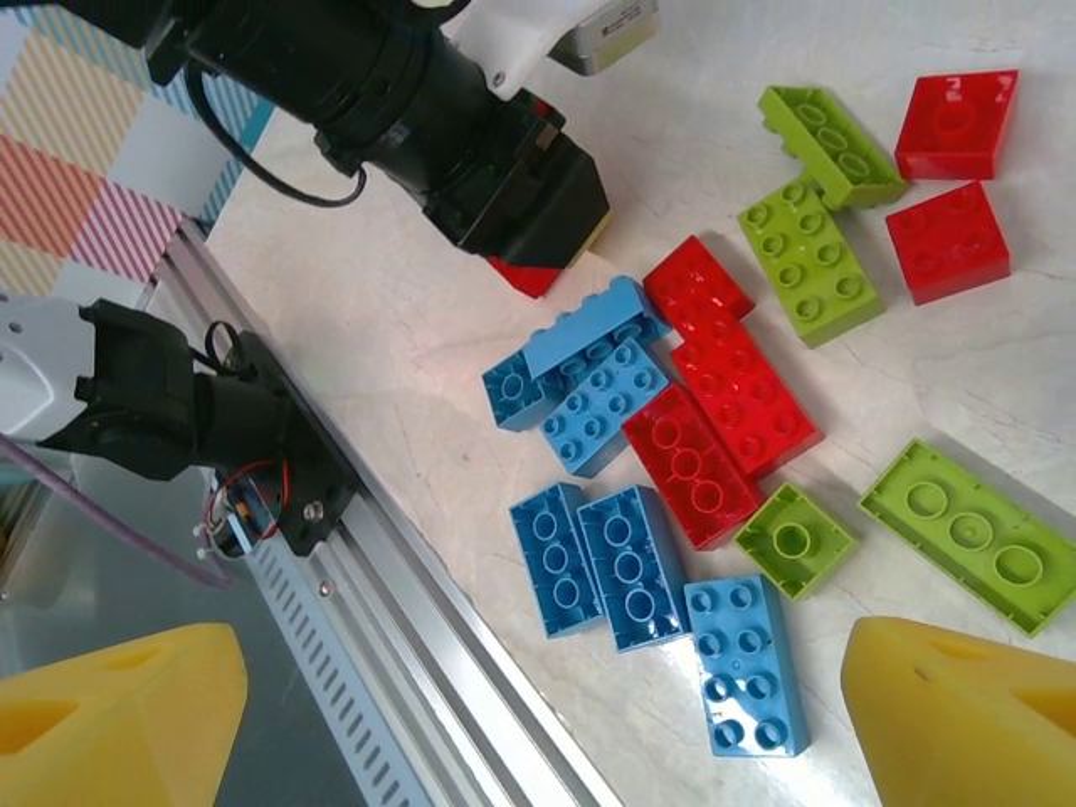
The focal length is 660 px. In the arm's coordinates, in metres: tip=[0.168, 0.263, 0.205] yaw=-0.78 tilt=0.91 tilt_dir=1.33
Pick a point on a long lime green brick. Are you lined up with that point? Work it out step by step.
Long lime green brick: pixel (1017, 564)
Spot straight below the gripper: (828, 616)
Gap right in the picture ~ 0.062 m
Gap up in the picture ~ 0.017 m
Picture right, in the arm's axes = (cos(yaw), sin(yaw)) = (cos(-0.78), sin(-0.78)) = (0.711, -0.703)
Picture up, in the arm's axes = (-sin(yaw), cos(yaw)) = (0.703, 0.711)
Move = gap right * picture right + gap up * picture up = 0.062 * (0.711, -0.703) + 0.017 * (0.703, 0.711) = (0.056, -0.031) m
Target = tip + move = (0.168, 0.263) + (0.056, -0.031) = (0.224, 0.232) m
Length of the move = sqrt(0.056**2 + (-0.031)**2) = 0.064 m
Lined up (within 0.02 m)? 0.064 >= 0.02, so no
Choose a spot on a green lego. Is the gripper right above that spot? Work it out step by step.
Green lego: pixel (853, 172)
Spot straight below the gripper: (828, 616)
Gap right in the picture ~ 0.036 m
Gap up in the picture ~ 0.165 m
Picture right, in the arm's axes = (cos(yaw), sin(yaw)) = (cos(-0.78), sin(-0.78)) = (0.711, -0.703)
Picture up, in the arm's axes = (-sin(yaw), cos(yaw)) = (0.703, 0.711)
Move = gap right * picture right + gap up * picture up = 0.036 * (0.711, -0.703) + 0.165 * (0.703, 0.711) = (0.142, 0.092) m
Target = tip + move = (0.168, 0.263) + (0.142, 0.092) = (0.310, 0.355) m
Length of the move = sqrt(0.142**2 + 0.092**2) = 0.169 m
Lined up (within 0.02 m)? 0.169 >= 0.02, so no
